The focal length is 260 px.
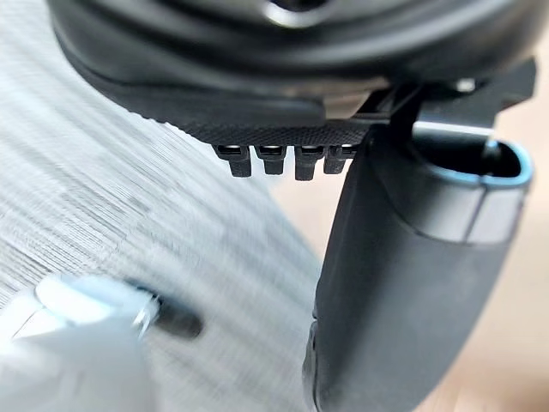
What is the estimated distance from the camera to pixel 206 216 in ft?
1.979

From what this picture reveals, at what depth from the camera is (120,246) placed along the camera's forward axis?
525mm

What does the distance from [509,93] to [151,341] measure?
2.057ft

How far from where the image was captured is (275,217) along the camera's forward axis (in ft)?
2.225

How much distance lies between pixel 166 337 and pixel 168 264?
148 millimetres

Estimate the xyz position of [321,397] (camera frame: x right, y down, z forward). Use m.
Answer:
(0.010, 0.050, 0.072)

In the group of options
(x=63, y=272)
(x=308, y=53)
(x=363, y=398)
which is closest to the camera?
(x=308, y=53)

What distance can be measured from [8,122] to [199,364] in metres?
0.614

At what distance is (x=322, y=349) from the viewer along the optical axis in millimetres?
66

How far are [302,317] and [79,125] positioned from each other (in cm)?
66.2

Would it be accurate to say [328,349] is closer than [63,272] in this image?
Yes

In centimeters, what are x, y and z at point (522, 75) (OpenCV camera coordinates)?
(4.1, -2.5, 4.4)

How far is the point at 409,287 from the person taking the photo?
47mm

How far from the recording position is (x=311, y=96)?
0.149 feet

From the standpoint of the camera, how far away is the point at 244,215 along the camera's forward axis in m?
0.641

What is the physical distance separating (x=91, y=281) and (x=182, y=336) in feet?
0.680

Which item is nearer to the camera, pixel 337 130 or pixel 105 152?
pixel 337 130

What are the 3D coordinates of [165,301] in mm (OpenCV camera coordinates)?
(-253, 176, 540)

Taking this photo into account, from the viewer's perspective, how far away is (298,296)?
0.664 m

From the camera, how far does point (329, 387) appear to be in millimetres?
67

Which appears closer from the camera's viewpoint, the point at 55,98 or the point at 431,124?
the point at 431,124

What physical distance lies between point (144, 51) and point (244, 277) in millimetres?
604

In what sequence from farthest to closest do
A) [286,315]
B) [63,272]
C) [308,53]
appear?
[286,315], [63,272], [308,53]
